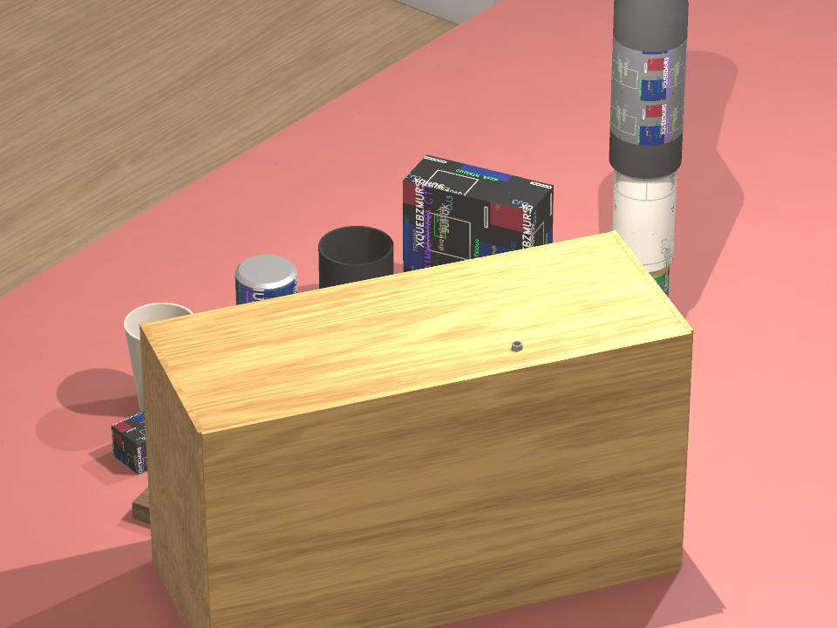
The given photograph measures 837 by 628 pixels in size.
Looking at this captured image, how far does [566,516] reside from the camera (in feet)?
11.063

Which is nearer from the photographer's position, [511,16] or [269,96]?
[511,16]

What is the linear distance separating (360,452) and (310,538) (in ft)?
0.331

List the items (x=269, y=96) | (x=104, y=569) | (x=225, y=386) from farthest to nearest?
(x=269, y=96)
(x=104, y=569)
(x=225, y=386)

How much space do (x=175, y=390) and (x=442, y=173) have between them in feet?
1.909

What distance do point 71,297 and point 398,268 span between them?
0.369m

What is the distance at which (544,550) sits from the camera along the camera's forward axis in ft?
11.106

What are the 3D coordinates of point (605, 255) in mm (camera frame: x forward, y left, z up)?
(3423, -184, 58)

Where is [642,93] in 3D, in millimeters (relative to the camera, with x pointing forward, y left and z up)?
(3565, -229, 225)

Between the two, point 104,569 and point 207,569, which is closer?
point 207,569

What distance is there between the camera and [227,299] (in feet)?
12.721

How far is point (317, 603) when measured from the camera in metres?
3.320

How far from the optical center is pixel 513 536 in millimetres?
3362

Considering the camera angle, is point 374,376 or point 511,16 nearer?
point 374,376

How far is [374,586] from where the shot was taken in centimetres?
333.4

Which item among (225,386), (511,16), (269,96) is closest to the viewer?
(225,386)

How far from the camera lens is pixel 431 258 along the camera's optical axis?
3729mm

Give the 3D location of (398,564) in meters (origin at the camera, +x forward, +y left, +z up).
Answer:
(3.330, 0.020, -0.240)

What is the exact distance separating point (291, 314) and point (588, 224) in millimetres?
752

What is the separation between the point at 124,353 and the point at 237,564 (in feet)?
1.900

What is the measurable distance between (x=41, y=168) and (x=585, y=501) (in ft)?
7.763

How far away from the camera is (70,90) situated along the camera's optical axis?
227.72 inches

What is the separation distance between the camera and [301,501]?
10.657 ft
